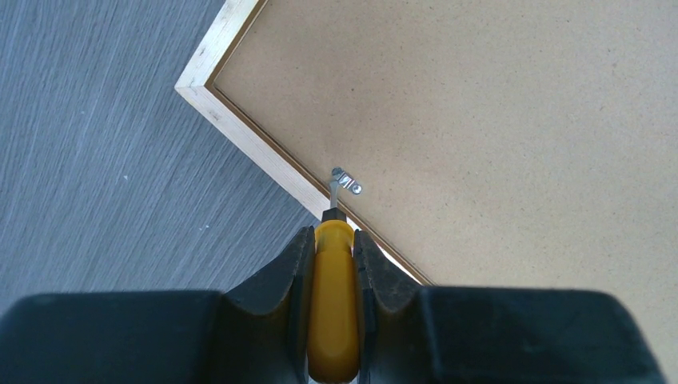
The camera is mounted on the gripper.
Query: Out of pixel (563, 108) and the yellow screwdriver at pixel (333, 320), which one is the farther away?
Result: pixel (563, 108)
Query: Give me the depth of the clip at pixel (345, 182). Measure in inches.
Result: 8.5
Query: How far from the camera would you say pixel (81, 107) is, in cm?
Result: 24.7
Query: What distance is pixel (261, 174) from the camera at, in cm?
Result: 23.6
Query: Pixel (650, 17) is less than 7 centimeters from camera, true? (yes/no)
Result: No
